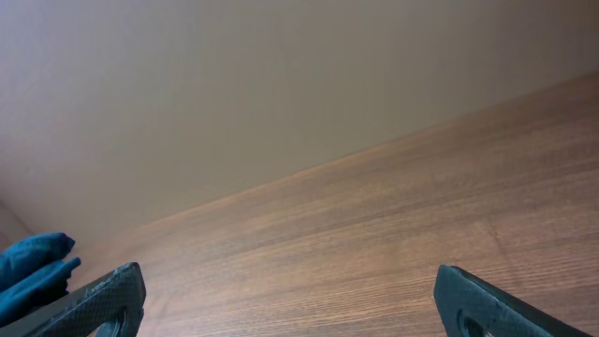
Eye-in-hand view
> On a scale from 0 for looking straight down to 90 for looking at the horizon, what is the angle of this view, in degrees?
68 deg
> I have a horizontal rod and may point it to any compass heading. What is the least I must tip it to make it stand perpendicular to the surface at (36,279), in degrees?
71 deg
